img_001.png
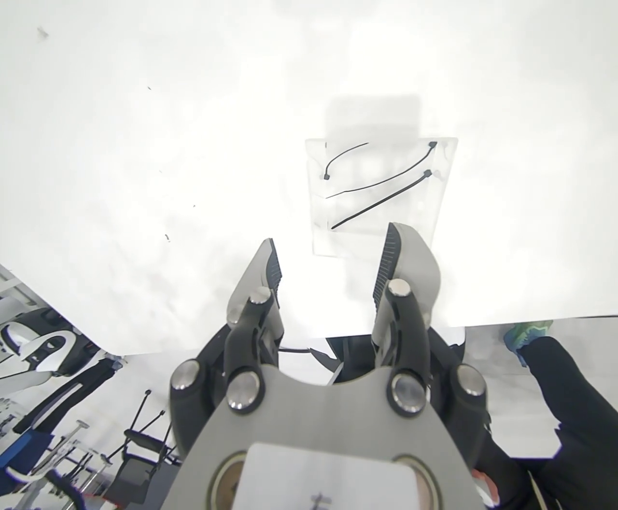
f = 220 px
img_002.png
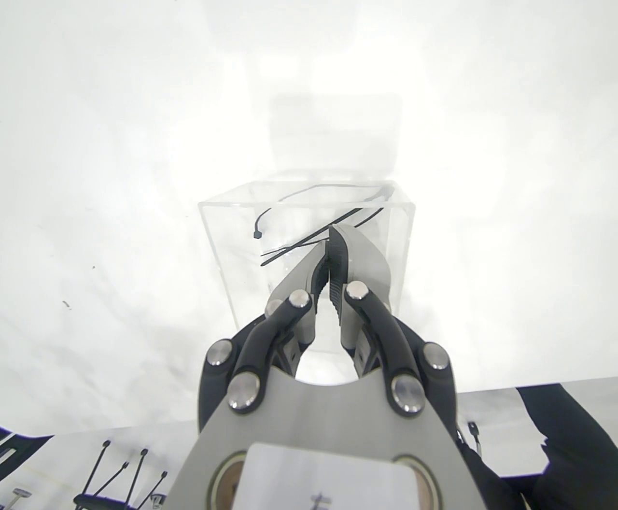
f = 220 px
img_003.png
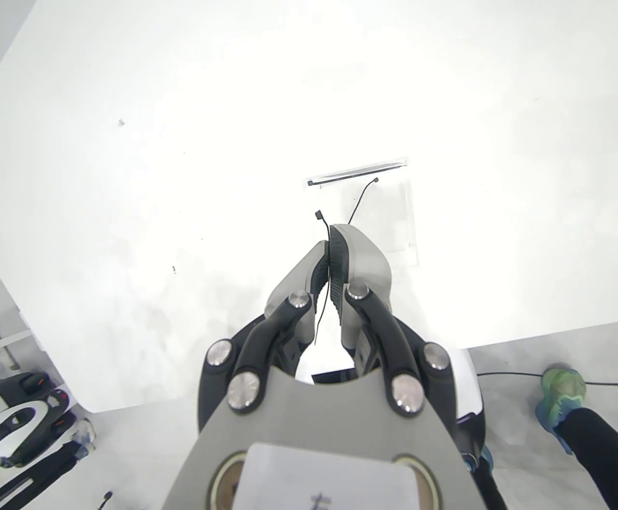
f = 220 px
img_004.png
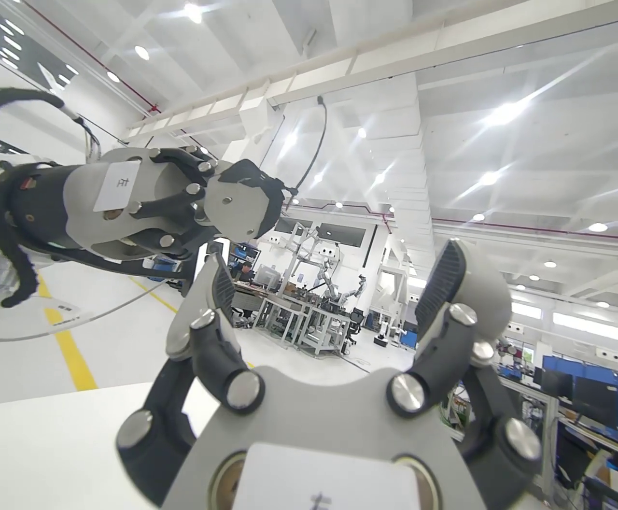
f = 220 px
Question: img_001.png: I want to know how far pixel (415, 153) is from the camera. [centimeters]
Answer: 16.6cm

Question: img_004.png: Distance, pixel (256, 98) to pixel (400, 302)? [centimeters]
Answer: 668.8cm

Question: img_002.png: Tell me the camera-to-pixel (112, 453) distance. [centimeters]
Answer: 233.4cm

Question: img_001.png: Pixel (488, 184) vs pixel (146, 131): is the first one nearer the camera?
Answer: Yes

